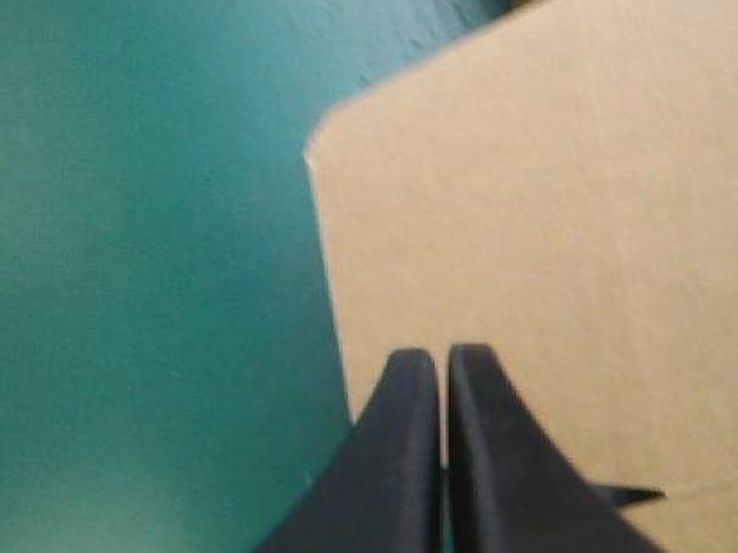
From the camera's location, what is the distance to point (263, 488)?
338 millimetres

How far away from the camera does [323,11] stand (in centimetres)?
37.9

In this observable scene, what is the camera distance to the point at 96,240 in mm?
359

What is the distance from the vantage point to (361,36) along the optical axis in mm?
375

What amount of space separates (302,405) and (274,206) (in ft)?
0.26

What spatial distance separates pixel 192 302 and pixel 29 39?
135 millimetres

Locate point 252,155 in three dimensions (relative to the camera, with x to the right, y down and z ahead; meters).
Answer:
(-0.048, -0.050, 0.364)

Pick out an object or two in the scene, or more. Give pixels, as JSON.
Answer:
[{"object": "lid", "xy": [671, 208]}]

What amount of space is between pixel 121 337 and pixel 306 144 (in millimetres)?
104

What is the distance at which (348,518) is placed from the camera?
0.261 feet

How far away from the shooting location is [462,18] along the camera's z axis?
370mm

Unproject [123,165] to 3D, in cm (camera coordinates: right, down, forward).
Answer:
(-10.0, -4.6, 36.4)

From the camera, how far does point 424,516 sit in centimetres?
8.6

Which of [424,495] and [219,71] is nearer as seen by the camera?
[424,495]

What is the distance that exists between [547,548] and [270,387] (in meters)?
0.28

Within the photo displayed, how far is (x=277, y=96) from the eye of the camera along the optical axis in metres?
0.37
